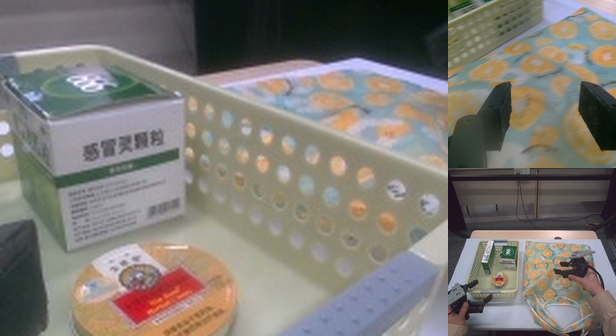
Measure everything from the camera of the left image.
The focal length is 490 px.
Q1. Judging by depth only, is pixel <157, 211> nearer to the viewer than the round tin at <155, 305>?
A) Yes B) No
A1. B

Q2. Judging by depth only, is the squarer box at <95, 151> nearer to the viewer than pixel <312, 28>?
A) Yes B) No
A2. A

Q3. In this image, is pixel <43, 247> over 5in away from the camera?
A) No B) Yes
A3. B

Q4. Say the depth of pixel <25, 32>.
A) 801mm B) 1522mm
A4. B

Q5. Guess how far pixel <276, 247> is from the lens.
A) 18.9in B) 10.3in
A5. B

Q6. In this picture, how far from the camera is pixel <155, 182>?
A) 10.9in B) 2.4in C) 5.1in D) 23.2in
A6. A

